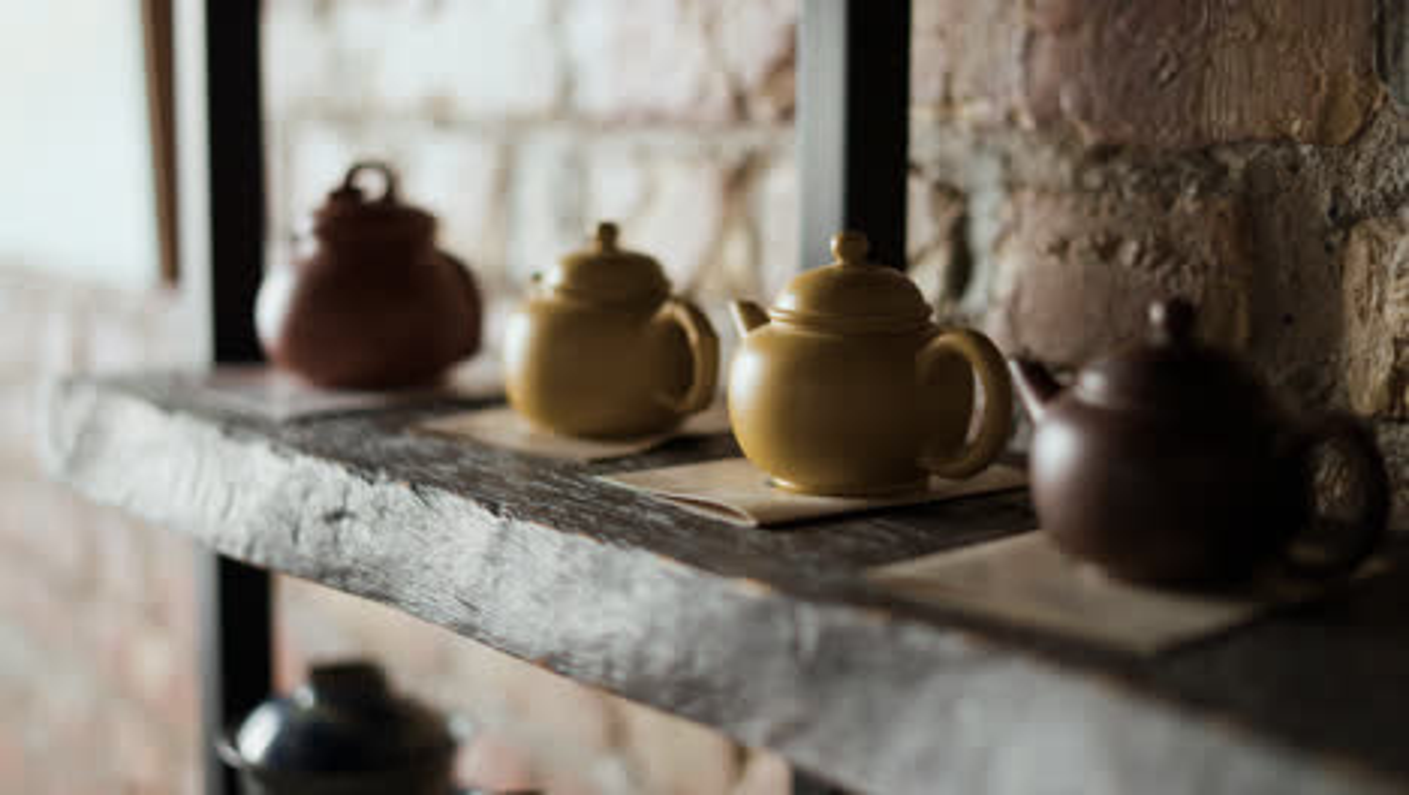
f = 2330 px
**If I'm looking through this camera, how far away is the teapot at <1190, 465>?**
33.9 inches

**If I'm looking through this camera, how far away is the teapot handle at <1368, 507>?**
34.8 inches

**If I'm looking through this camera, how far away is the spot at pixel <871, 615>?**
34.1 inches

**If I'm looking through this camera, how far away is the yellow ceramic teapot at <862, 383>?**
38.8 inches

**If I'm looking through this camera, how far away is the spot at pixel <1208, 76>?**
42.4 inches

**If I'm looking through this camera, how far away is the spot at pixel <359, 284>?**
49.3 inches

